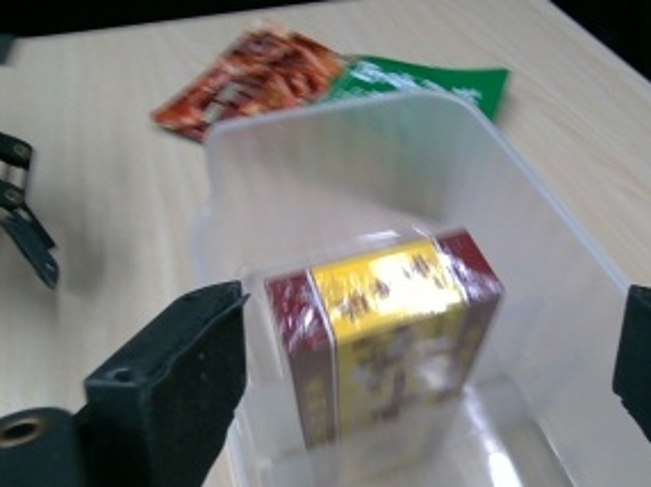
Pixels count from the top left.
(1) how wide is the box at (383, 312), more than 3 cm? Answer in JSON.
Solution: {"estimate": true}
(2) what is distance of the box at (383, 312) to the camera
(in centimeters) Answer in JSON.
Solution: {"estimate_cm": 12.4}
